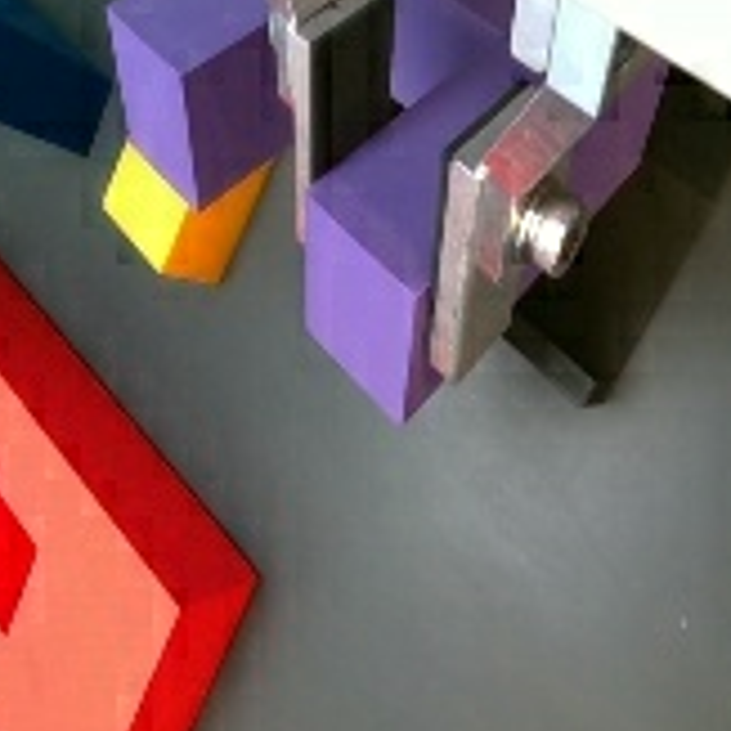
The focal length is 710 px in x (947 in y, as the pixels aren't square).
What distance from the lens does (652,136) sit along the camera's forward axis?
0.225m

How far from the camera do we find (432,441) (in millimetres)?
259

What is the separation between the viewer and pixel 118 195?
0.275 m

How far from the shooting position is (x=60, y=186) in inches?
13.38

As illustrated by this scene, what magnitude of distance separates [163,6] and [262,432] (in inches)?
5.50

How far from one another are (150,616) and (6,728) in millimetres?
86

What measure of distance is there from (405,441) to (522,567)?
54 mm

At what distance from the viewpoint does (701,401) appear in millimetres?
223

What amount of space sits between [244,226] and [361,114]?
0.147 meters

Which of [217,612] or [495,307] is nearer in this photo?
[495,307]

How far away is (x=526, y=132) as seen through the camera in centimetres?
11.9

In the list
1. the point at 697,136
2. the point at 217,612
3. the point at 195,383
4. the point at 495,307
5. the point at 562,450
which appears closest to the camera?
the point at 495,307

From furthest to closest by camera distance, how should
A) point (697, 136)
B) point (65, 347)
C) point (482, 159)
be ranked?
point (65, 347) > point (697, 136) > point (482, 159)

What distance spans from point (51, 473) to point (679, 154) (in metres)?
0.236

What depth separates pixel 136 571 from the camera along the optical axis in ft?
0.808

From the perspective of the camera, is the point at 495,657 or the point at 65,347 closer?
the point at 495,657

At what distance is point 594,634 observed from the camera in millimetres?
233

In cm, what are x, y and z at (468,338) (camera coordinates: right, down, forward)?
(2.0, -0.4, 13.6)

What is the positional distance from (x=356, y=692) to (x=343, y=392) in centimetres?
8.8

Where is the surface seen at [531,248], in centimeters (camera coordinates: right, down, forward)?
(2.8, -1.5, 11.9)

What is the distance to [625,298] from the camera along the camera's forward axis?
0.228 metres

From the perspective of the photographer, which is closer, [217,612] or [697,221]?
[697,221]

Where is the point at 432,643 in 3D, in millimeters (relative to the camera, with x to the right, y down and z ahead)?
(25, 77, 256)
